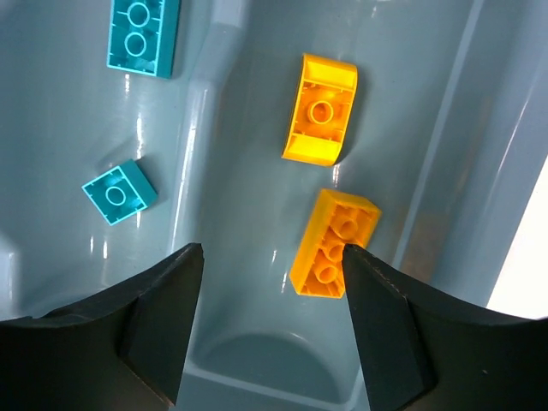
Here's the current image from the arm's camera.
**Question:** In the camera image, which one lacks the other on its left side: the cyan lego at (143,25) or the yellow-orange lego at (328,85)?
**Answer:** the cyan lego

**Question:** Suppose the cyan lego at (143,25) is to be moved into the yellow-orange lego at (328,85)'s column of the photo. Is the needed shift toward the right?
**Answer:** yes

